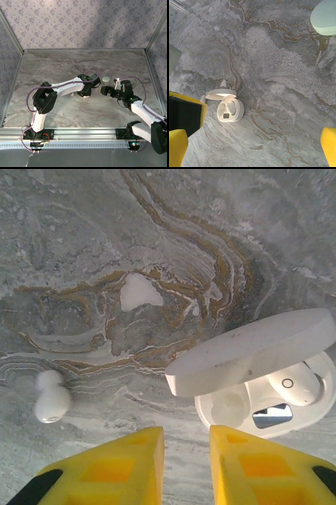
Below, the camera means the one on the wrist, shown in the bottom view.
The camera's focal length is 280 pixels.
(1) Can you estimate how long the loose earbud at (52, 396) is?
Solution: 28 millimeters
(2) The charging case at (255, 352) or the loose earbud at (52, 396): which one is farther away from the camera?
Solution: the loose earbud
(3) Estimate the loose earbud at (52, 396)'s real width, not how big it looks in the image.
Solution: 17 millimeters
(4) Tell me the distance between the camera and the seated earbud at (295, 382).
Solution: 104 millimeters
